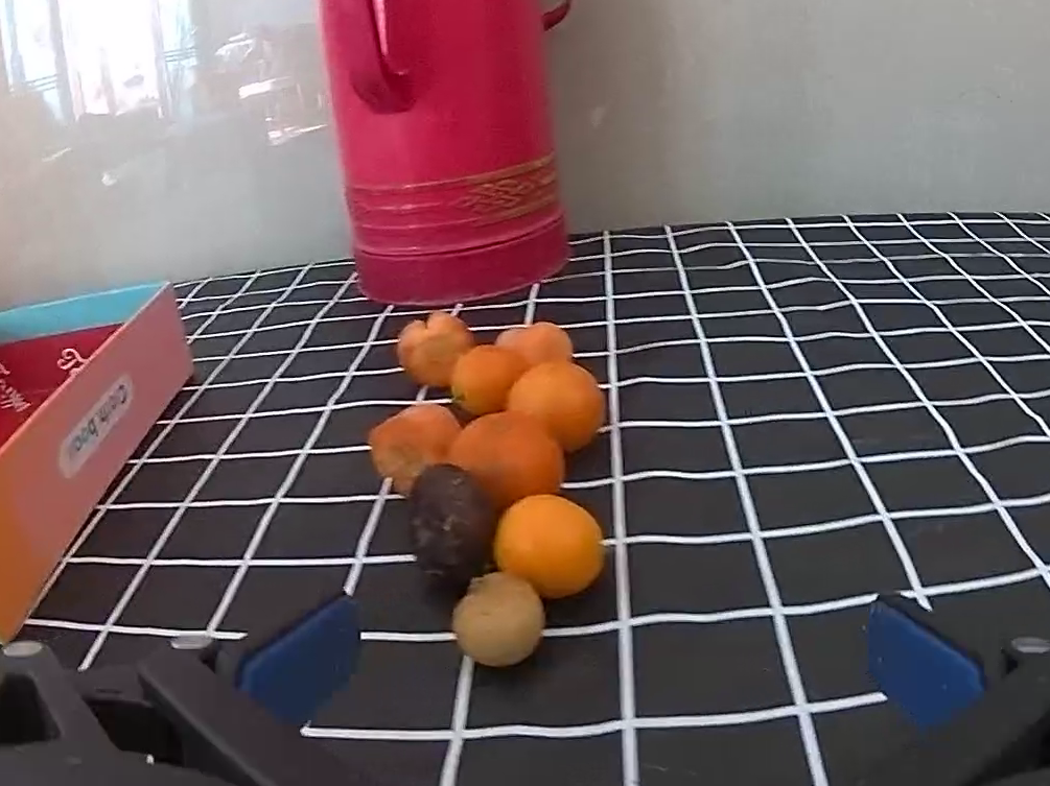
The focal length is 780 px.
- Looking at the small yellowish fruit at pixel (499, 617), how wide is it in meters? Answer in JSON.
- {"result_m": 0.026}
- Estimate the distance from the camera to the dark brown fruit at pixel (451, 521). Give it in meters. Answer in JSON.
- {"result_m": 0.226}
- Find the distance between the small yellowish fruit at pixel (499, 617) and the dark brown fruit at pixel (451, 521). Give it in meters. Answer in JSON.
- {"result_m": 0.036}
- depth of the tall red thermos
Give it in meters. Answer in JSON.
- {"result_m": 0.401}
